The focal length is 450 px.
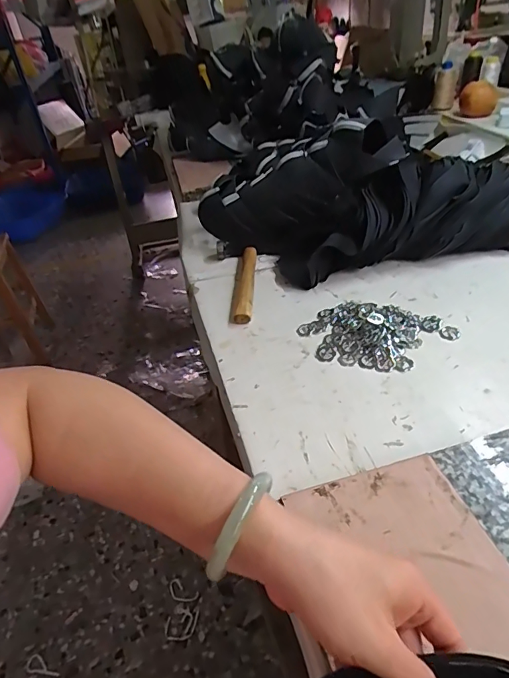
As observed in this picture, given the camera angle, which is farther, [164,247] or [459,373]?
[164,247]

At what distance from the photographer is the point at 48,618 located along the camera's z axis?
1.056 meters

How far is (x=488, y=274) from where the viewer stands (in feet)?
2.365

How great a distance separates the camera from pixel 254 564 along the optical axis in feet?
0.830

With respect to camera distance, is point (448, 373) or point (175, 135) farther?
point (175, 135)

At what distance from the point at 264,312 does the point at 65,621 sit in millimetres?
896

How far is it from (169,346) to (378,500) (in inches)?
60.94

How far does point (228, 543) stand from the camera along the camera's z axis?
0.253 meters

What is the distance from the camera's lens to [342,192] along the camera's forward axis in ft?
2.692

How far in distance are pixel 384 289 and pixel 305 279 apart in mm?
126

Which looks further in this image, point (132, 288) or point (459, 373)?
point (132, 288)

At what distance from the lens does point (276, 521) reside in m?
0.253

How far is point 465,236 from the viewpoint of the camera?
2.400ft

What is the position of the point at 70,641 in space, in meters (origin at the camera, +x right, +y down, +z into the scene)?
(-0.410, 0.676, 1.012)

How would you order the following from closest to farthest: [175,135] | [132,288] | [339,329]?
[339,329] → [175,135] → [132,288]

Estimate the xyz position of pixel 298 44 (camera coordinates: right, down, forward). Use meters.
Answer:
(0.117, -0.781, 1.201)

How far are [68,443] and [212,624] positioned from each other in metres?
0.914

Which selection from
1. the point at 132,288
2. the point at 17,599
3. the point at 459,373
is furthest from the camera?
the point at 132,288

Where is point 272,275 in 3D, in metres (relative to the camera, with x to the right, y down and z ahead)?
(0.032, -0.111, 0.796)

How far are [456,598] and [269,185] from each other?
2.425 feet

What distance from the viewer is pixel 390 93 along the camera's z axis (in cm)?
123.8

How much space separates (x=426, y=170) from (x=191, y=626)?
1049 mm

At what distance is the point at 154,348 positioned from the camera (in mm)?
1897
